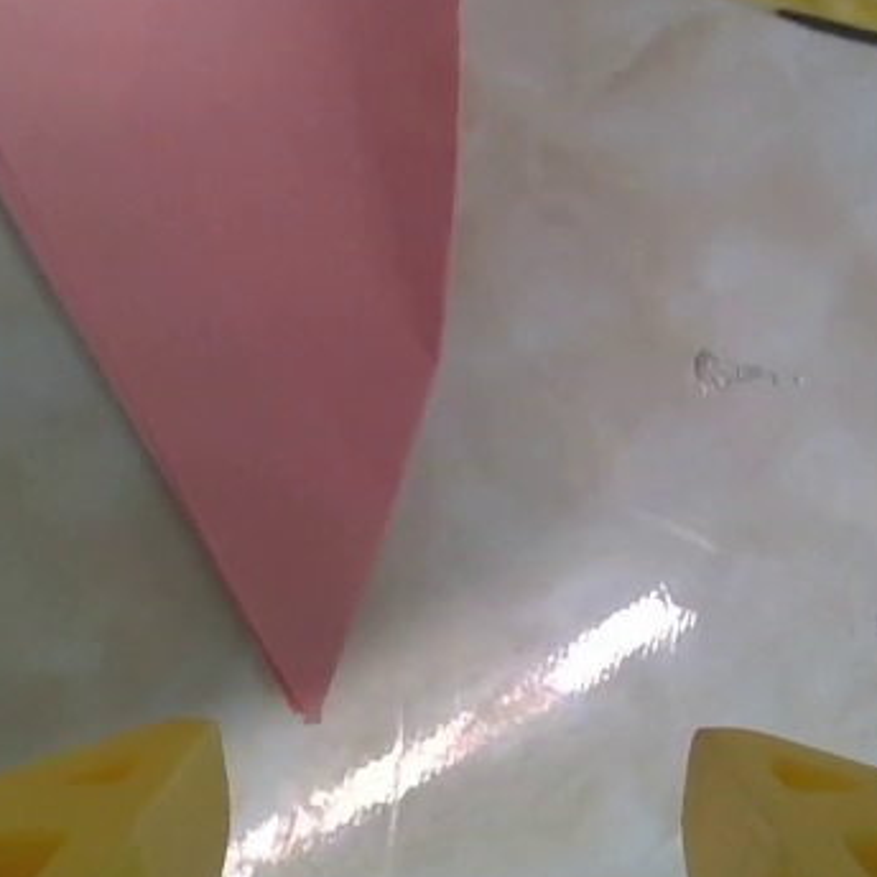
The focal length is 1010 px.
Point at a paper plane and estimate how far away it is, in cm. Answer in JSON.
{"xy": [240, 169], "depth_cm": 12.1}
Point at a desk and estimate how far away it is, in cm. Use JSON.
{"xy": [875, 424], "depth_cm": 16.0}
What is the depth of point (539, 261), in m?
0.136
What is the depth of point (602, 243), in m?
0.140
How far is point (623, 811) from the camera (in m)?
0.146
